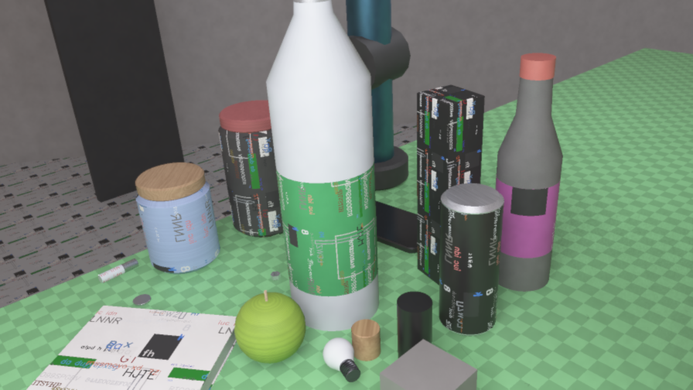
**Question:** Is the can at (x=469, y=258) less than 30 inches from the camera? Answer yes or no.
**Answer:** Yes

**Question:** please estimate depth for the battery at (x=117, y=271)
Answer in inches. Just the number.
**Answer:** 26.2

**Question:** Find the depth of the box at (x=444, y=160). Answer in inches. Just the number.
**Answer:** 21.8

